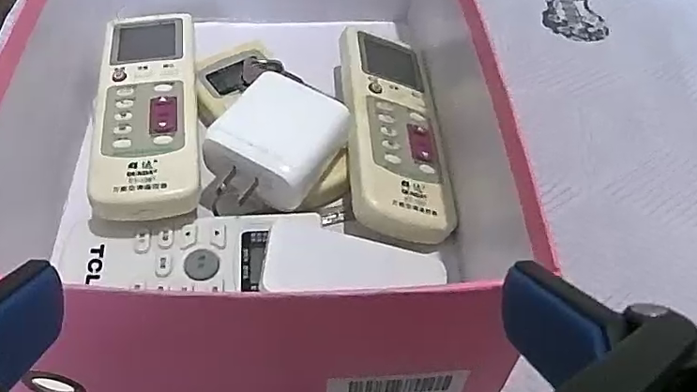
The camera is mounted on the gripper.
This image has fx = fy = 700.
Query: What is the true 3D distance from the smooth white plastic charger at (280, 141) to the matt pink cardboard box at (228, 352) (m)? Tell me briefly.
Result: About 0.127m.
Query: How do the smooth white plastic charger and the matt pink cardboard box compare, which is closer to the camera? Tell me briefly.
Result: Should be the matt pink cardboard box.
Query: Is the smooth white plastic charger's width under 0.1m?
Result: yes
